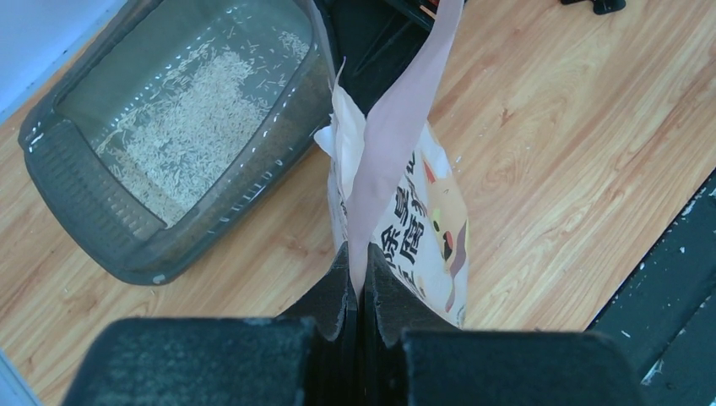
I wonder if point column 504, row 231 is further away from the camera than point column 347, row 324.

yes

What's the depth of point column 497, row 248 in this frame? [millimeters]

That's 393 millimeters.

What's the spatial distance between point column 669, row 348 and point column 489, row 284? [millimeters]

My estimate is 178 millimeters.

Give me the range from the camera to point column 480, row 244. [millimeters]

About 396 millimeters from the camera.

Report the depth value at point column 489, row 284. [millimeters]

Somewhere near 387 millimeters.

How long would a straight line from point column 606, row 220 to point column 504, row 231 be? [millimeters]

Best guess: 108 millimeters.

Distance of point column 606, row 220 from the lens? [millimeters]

Looks like 387 millimeters.

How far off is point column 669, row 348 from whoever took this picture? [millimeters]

Point column 669, row 348 sits about 352 millimeters away.

